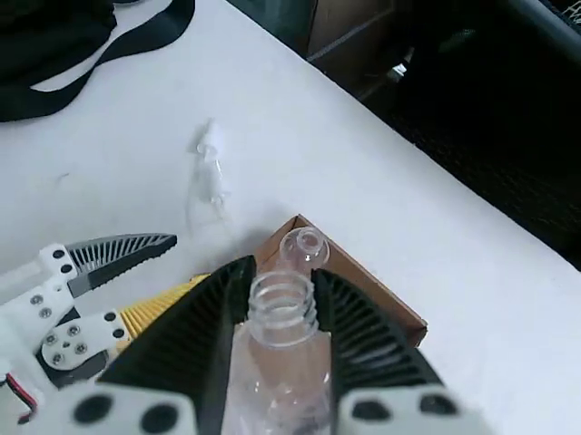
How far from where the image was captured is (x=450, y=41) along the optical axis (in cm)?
62.7

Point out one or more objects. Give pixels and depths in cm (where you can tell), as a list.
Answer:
- clear bottle (277, 381)
- cardboard box (363, 276): 40.5 cm

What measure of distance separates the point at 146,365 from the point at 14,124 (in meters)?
0.517

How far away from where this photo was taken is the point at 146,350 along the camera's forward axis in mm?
94

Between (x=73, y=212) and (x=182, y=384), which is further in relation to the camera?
(x=73, y=212)

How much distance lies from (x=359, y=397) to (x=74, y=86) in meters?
0.578

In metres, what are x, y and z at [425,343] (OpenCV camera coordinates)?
(0.129, 0.128, 0.418)

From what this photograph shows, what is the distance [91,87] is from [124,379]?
54.3cm

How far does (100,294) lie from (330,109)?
38.0 cm

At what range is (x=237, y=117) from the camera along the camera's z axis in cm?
55.0

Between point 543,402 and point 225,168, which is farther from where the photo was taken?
point 225,168

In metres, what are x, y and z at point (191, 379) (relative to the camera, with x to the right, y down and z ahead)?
(-0.023, 0.035, 0.088)

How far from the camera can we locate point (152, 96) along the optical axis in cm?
54.4

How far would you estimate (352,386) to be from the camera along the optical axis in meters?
0.085

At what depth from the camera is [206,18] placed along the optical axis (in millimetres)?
642

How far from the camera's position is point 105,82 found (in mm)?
540

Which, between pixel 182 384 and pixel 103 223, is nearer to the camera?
pixel 182 384

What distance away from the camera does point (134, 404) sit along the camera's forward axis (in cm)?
7.7
